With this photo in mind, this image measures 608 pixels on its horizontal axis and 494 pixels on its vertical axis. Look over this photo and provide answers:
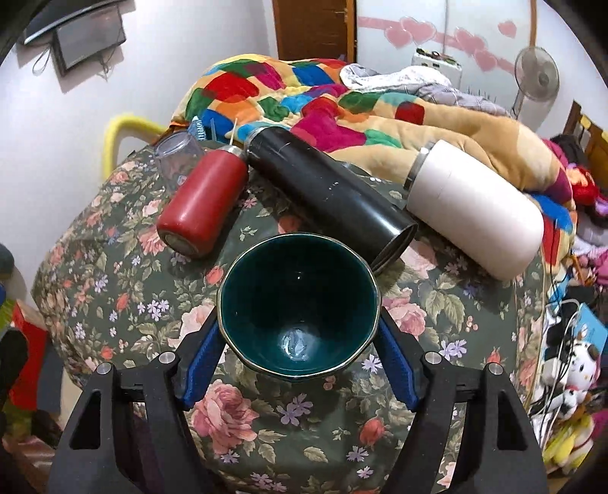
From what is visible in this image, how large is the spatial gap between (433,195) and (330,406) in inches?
7.34

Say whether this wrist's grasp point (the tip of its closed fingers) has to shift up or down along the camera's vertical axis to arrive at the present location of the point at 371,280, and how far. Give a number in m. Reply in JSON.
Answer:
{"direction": "up", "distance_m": 0.023}

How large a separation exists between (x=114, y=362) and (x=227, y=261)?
170 mm

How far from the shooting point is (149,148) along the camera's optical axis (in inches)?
23.63

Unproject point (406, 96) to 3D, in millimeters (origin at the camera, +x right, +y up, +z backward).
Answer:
(320, 450, -516)

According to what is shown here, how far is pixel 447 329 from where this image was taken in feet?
0.529

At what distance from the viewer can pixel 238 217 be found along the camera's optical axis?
0.250m

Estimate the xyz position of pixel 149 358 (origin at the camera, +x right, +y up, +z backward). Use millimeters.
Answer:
(-138, -101, -173)

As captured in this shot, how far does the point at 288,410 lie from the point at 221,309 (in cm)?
10.9

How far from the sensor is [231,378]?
0.162m

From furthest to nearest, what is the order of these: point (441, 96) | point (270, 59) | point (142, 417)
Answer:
point (270, 59) > point (441, 96) > point (142, 417)

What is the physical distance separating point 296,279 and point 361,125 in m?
0.517

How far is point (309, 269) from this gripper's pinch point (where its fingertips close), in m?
0.027

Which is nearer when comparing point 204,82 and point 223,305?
point 223,305

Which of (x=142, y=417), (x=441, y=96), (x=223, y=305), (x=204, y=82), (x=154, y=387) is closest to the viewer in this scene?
(x=154, y=387)

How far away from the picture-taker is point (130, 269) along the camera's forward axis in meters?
0.233

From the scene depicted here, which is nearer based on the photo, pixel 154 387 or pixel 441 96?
pixel 154 387

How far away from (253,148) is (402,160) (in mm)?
312

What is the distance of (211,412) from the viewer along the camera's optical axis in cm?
14.7

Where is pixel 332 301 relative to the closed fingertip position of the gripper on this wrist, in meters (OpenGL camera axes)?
(0.019, 0.008, -0.001)

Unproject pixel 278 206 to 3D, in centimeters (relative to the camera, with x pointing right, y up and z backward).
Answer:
(-1.9, 4.8, -25.2)

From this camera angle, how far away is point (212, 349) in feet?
0.286

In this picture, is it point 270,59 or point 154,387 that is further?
point 270,59

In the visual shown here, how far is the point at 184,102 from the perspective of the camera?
64.5cm

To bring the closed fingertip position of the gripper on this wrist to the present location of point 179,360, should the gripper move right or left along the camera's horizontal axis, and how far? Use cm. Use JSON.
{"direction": "left", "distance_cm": 4.3}

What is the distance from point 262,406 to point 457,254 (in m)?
0.225

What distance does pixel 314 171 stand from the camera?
0.619 ft
